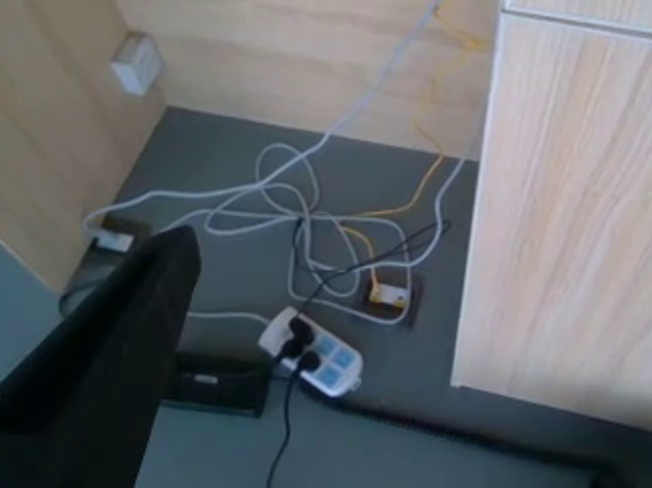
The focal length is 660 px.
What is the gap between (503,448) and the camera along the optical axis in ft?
3.167

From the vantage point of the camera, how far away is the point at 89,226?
1199 millimetres

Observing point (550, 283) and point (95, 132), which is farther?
point (95, 132)

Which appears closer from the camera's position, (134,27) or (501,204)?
(501,204)

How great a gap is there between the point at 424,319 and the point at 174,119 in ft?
2.032

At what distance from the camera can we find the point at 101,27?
3.721 ft

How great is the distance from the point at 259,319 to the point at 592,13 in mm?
814

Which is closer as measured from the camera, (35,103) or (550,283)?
(550,283)

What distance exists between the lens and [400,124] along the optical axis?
1181 mm

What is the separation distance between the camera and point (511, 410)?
992 millimetres

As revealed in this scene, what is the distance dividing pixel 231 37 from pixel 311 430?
2.119 ft

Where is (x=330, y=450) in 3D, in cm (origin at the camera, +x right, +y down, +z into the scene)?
(0.9, 31.0, 99.9)

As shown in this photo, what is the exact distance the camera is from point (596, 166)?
19.31 inches

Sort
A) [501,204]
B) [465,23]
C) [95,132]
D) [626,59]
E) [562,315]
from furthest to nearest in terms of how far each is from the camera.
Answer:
[95,132] > [465,23] > [562,315] > [501,204] > [626,59]

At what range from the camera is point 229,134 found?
4.249 ft

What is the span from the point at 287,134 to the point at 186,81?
7.92 inches

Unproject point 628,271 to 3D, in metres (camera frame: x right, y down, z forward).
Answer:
(0.284, 0.025, 0.596)

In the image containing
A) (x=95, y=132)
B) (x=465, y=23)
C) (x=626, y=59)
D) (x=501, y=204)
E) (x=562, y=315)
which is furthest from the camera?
(x=95, y=132)

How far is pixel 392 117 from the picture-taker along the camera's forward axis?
1177 mm

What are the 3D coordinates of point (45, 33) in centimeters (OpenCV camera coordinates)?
(-39.6, -30.2, 102.9)

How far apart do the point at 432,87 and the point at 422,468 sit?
60.1cm

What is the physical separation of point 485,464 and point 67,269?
75.4 centimetres

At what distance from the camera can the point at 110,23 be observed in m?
1.146
